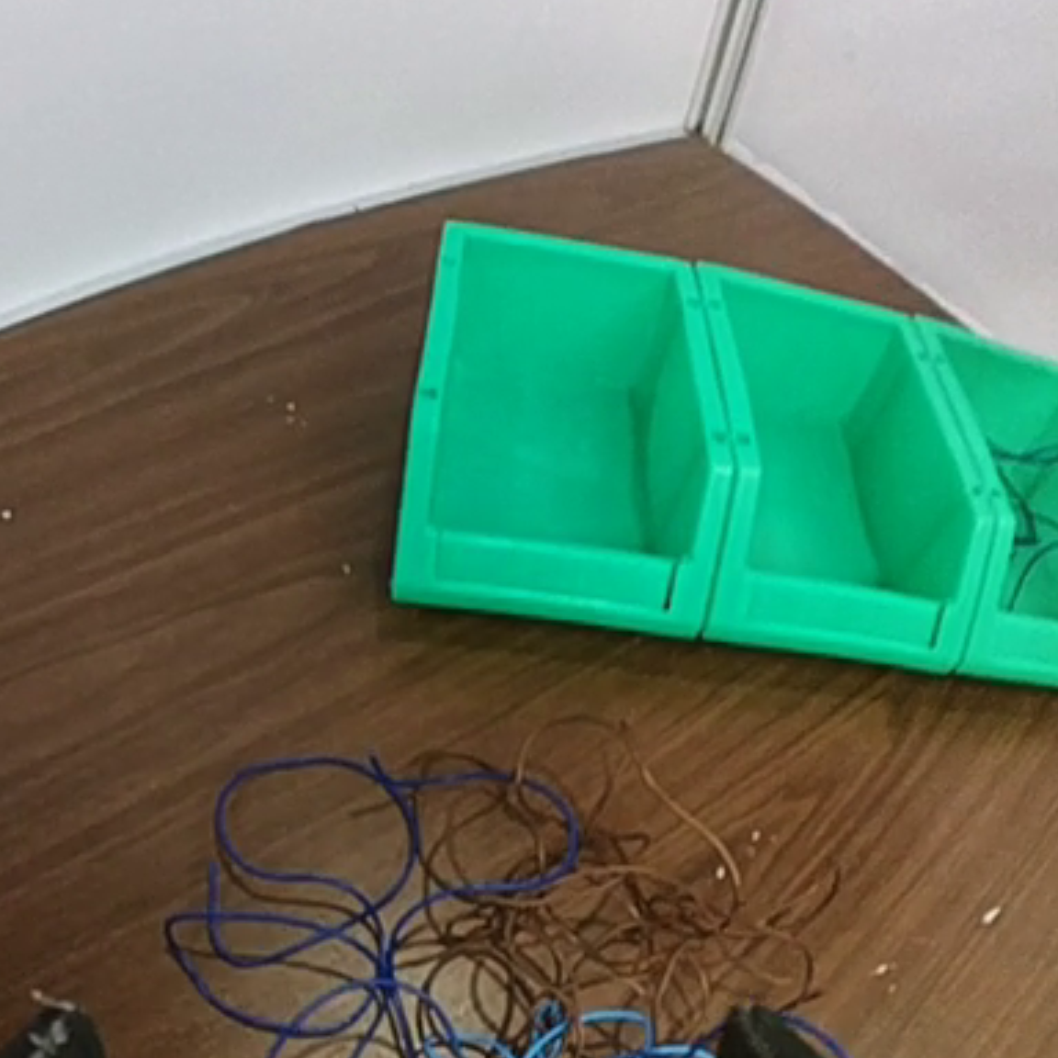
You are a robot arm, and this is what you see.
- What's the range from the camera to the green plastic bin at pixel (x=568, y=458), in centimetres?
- 42.9 cm
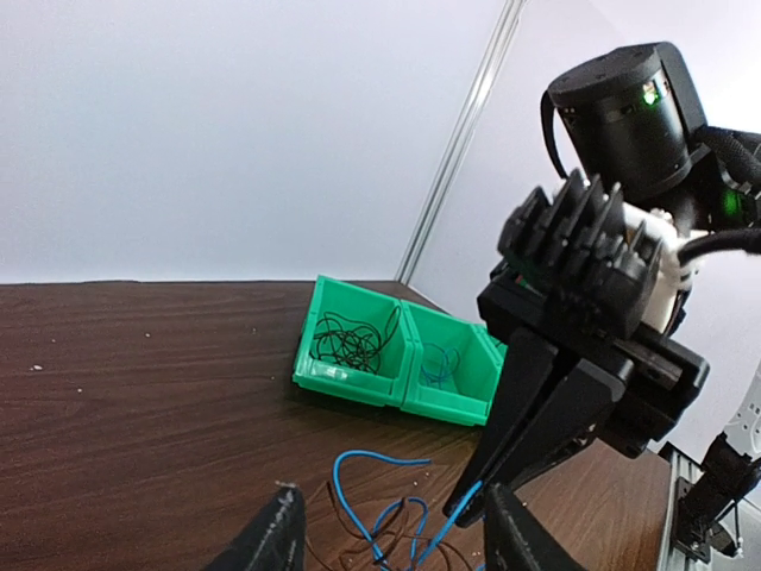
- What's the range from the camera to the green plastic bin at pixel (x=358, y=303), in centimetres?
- 55.0 cm
